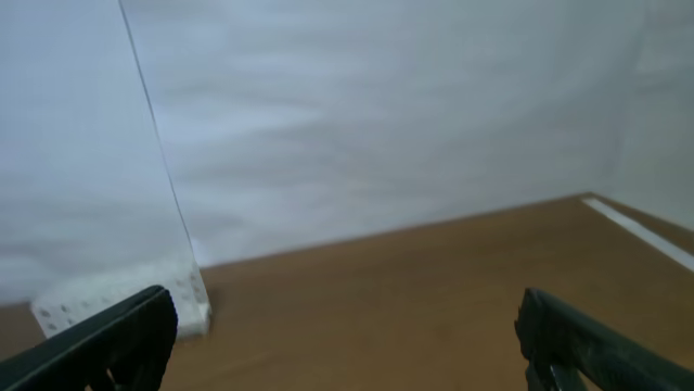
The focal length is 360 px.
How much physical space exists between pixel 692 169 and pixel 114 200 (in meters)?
0.959

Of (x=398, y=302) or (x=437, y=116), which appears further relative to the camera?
(x=437, y=116)

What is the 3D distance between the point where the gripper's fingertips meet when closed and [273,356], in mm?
343

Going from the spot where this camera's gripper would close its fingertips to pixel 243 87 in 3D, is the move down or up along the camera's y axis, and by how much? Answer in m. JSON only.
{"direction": "up", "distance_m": 0.204}

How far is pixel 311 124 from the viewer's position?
58.2cm

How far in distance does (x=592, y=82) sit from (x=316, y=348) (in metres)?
0.641

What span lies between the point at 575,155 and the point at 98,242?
871mm

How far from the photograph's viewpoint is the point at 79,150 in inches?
21.57

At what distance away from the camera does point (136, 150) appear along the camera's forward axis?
0.560 m

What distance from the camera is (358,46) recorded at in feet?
1.809

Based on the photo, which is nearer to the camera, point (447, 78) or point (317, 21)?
point (317, 21)

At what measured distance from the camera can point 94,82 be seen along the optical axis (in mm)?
521

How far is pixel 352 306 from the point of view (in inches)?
18.21

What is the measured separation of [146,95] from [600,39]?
2.441 feet

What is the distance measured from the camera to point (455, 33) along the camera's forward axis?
1.847 feet

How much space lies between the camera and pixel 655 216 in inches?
22.22

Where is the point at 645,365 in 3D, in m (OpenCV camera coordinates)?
(0.052, 0.029, 0.061)

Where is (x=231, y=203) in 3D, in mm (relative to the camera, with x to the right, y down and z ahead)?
(-195, 8, 608)

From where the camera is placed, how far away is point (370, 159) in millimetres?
615

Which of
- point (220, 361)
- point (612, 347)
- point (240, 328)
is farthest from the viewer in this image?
point (240, 328)

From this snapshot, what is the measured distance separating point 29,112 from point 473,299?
67.9 centimetres

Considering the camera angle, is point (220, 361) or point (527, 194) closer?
point (220, 361)

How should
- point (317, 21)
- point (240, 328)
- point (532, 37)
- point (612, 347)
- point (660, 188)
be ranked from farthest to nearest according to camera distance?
point (660, 188), point (532, 37), point (317, 21), point (240, 328), point (612, 347)

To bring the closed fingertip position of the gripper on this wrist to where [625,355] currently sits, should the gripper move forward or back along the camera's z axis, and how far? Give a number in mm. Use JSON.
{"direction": "back", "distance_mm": 36}

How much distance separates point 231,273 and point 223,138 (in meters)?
0.222

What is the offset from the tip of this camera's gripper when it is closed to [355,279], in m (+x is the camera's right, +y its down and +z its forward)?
(0.014, 0.088, 0.422)

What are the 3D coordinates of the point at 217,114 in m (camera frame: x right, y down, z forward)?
(-0.202, -0.133, 0.560)
